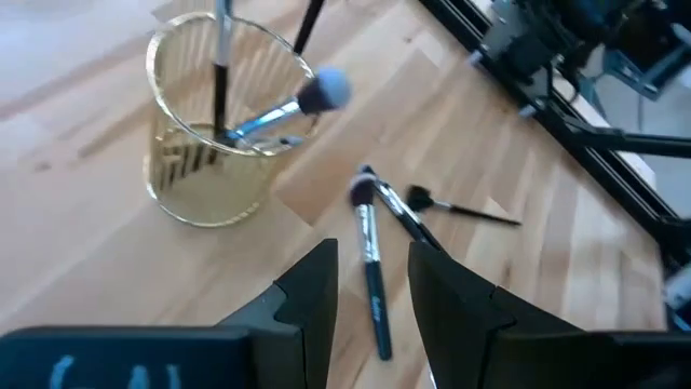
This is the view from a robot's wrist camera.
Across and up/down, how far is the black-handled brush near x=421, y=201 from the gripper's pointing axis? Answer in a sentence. The gripper should go 5.7 centimetres right and 5.9 centimetres down.
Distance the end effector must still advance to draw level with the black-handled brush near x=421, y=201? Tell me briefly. About 20.9 centimetres.
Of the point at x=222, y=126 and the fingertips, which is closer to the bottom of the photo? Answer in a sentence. The fingertips are nearer the bottom of the photo than the point at x=222, y=126.
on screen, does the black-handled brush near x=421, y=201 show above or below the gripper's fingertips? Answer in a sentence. In the picture, the black-handled brush near x=421, y=201 is above the gripper's fingertips.
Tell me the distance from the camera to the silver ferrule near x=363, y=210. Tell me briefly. Around 28.2 centimetres.
